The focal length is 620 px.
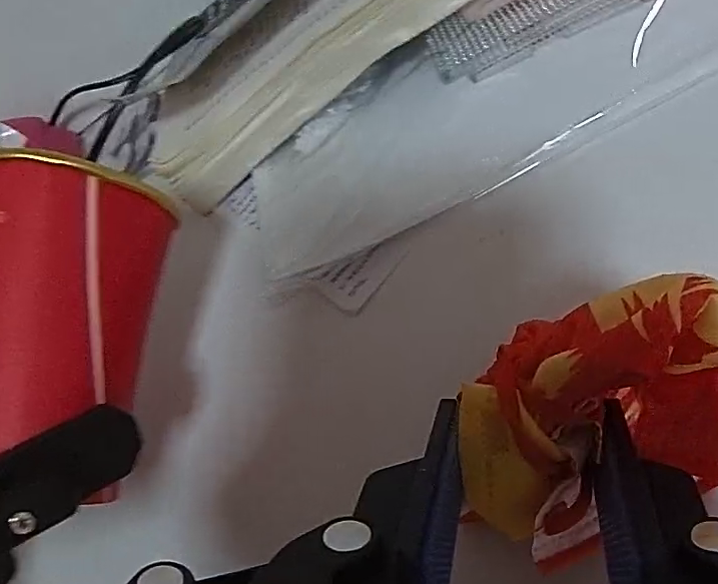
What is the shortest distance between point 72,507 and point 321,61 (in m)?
0.156

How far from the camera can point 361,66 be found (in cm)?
20.3

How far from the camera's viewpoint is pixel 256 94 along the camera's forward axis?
0.208m

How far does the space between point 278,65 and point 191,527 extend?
15.1 centimetres

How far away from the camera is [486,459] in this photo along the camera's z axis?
0.363 feet

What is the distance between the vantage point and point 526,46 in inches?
7.72

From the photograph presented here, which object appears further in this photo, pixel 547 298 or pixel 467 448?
pixel 547 298

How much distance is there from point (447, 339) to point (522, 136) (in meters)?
0.069

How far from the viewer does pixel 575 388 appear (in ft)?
0.336

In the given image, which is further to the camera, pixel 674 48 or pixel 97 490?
pixel 674 48

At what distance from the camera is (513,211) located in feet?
0.561

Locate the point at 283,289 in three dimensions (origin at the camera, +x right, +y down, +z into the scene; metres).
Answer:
(-0.024, -0.001, 0.198)

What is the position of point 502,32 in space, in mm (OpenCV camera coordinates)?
(46, -90, 197)

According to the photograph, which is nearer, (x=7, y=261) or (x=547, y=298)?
(x=7, y=261)

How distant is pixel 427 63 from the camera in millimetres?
214

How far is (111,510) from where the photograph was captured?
19.1 centimetres

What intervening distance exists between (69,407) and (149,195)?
57 millimetres

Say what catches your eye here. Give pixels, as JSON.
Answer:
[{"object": "clear plastic sleeve", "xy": [623, 88]}]
